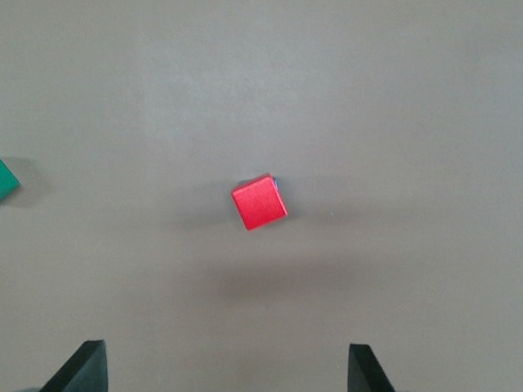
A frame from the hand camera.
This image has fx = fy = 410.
The along-axis distance from the fingertips to the red block at <259, 203> works out to 31.8 centimetres.
From the hand camera's perspective, the red block at <259, 203> is offset from the gripper centerline by 2.2 centimetres up.
To center on the red block at <259, 203>, the arm must translate right.
